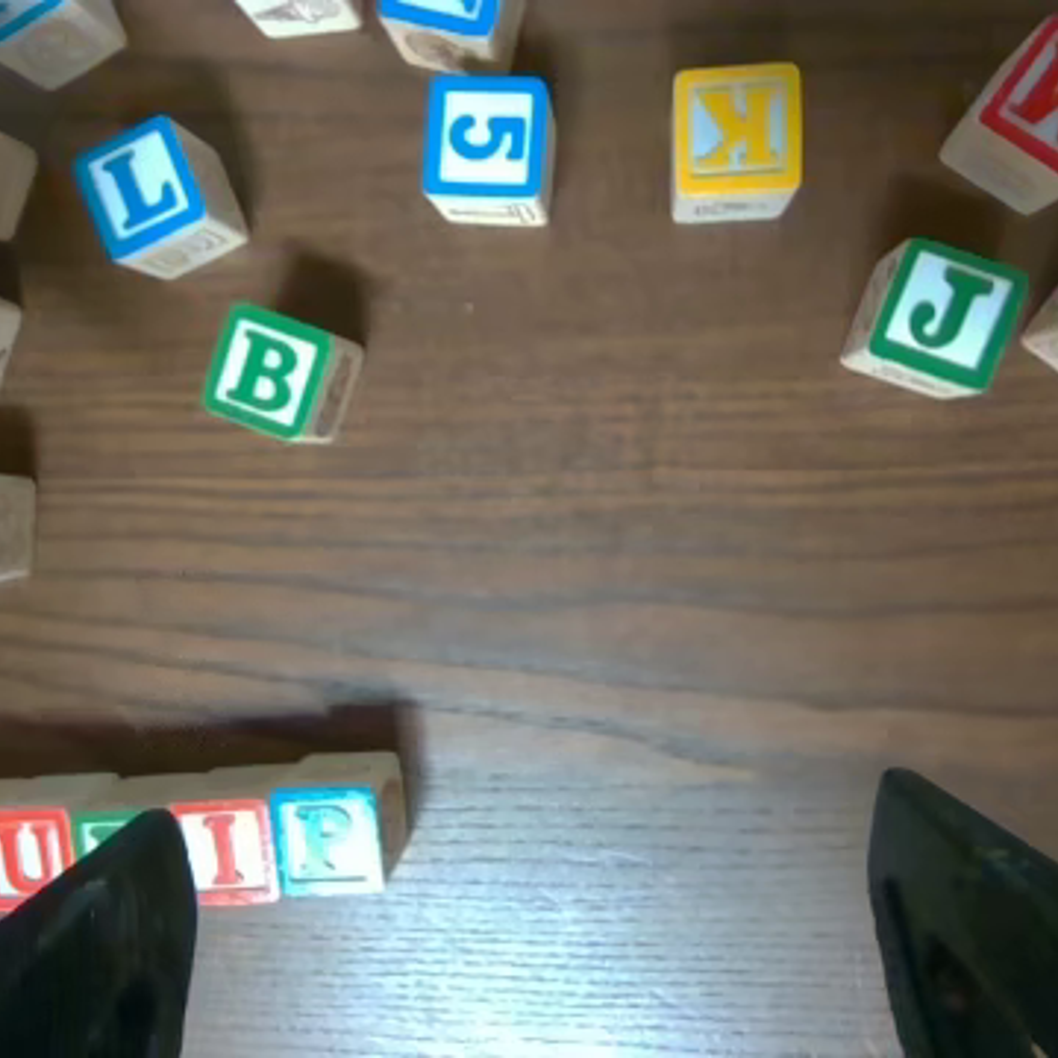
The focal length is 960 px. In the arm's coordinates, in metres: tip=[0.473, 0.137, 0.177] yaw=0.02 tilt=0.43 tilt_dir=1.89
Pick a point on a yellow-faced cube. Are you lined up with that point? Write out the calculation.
Yellow-faced cube: at (736, 101)
Spot straight below the gripper: (590, 632)
Error right in the image ~ 0.037 m
Error up in the image ~ 0.134 m
Image right, in the arm's axes = (cos(yaw), sin(yaw)) = (cos(0.02), sin(0.02)) = (1.000, 0.020)
Image up, in the arm's axes = (-sin(yaw), cos(yaw)) = (-0.020, 1.000)
Move = error right * image right + error up * image up = 0.037 * (1.000, 0.020) + 0.134 * (-0.020, 1.000) = (0.034, 0.135) m
Goal = tip + move = (0.473, 0.137) + (0.034, 0.135) = (0.507, 0.272) m
Distance to move = sqrt(0.034**2 + 0.135**2) = 0.139 m
Lined up (within 0.02 m)? 0.139 >= 0.02, so no
